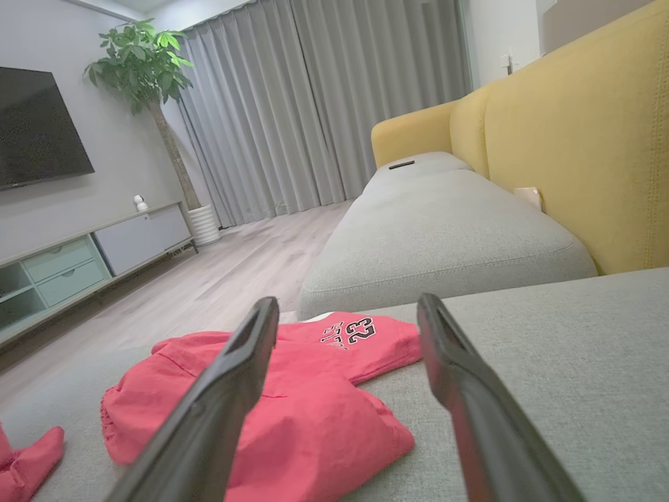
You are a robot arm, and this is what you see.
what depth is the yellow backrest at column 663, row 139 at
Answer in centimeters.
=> 44.4
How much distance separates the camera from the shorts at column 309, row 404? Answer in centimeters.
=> 22.3
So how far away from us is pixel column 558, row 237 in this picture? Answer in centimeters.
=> 61.3
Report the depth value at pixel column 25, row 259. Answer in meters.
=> 1.838
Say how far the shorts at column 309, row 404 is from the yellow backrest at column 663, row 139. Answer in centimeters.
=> 56.5
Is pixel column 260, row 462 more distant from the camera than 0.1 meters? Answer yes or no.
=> Yes.
